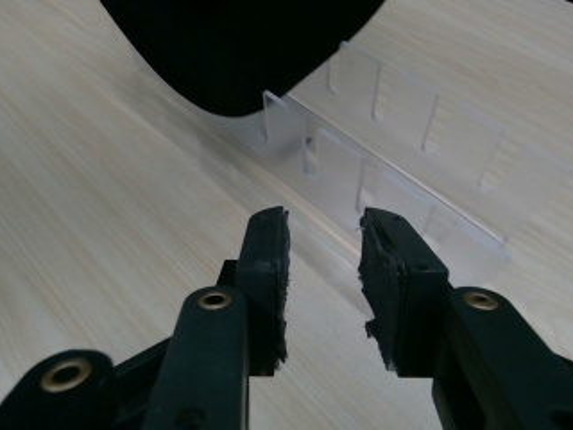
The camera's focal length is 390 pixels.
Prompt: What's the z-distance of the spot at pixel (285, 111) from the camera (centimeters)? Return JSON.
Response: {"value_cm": 21.4}

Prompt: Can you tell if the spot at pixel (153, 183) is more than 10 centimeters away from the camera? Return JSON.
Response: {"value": true}

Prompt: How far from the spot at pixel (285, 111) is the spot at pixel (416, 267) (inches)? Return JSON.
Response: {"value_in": 6.1}

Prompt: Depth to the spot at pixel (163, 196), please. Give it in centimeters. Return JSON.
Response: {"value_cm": 25.2}

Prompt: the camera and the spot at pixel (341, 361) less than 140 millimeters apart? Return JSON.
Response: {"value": false}

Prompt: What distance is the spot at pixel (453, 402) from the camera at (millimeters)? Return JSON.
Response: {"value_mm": 69}

